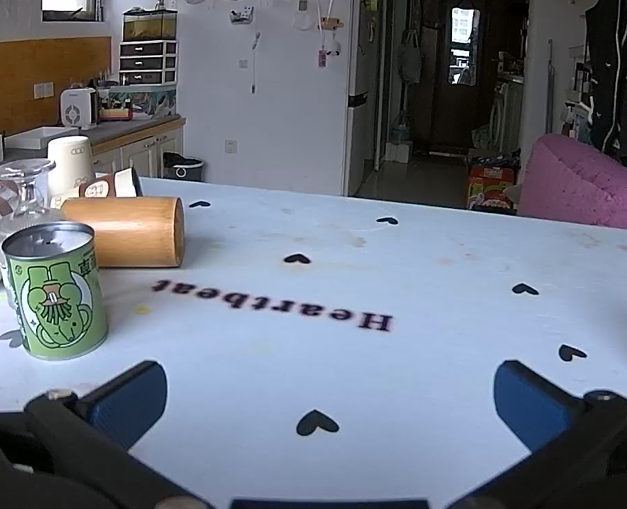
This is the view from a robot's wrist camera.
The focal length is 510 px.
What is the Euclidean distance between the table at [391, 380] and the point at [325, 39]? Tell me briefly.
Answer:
Approximately 2.66 m.
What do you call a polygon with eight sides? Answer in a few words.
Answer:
An octagon
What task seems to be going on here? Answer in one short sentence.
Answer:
A gripper with open jaws seems to be getting ready to handle items on a table.
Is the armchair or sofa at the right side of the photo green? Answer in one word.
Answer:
No
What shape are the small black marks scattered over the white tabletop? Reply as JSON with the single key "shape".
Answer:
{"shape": "heart"}
